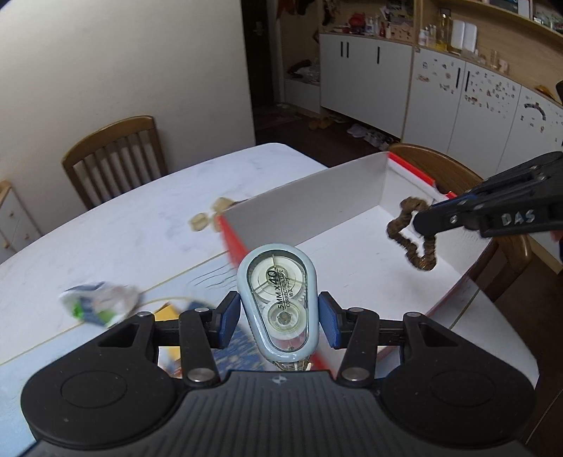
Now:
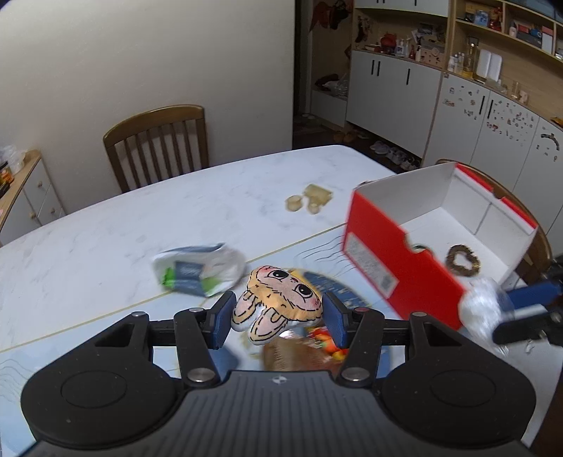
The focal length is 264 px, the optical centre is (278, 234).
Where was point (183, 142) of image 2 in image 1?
[139, 153]
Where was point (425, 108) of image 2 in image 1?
[399, 86]
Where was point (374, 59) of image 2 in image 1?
[343, 40]
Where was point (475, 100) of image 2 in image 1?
[450, 73]
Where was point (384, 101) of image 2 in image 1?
[357, 82]
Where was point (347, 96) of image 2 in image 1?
[319, 81]
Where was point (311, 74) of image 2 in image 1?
[283, 62]
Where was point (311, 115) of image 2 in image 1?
[286, 104]
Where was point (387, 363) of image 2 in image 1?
hidden
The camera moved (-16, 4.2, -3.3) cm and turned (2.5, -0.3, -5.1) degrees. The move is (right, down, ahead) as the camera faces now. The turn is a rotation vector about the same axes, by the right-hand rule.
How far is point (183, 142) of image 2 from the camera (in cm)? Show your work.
In image 1: (139, 153)
Lens distortion: too large to triangulate
Depth ≈ 109.5 cm
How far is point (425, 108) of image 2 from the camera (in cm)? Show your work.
In image 1: (399, 86)
Lens distortion: too large to triangulate
Depth ≈ 171.1 cm
